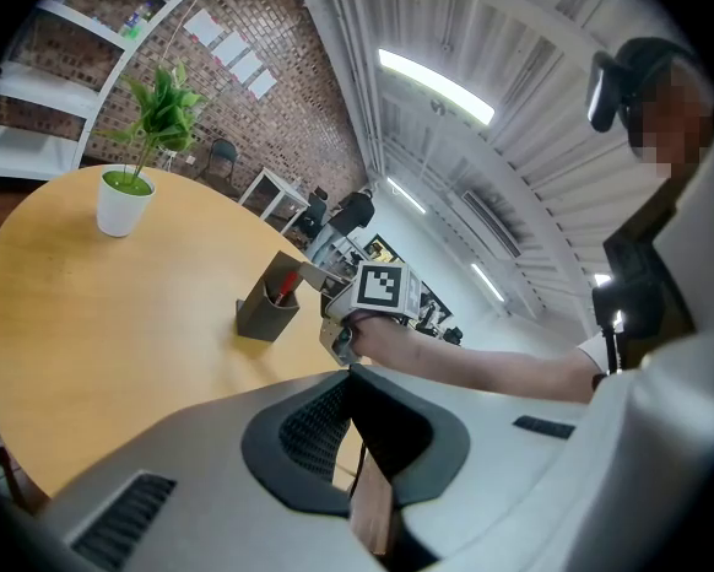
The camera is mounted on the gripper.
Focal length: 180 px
Along the camera's viewing axis, the surface at (217, 371) is 0.22 m out.
Measured point to point, the surface at (328, 226) and the surface at (270, 316) are 2.30 m apart.
In this image, the depth of the surface at (476, 141) is roughly 1.55 m.
The photo places the surface at (427, 171) at a depth of 2.74 m.
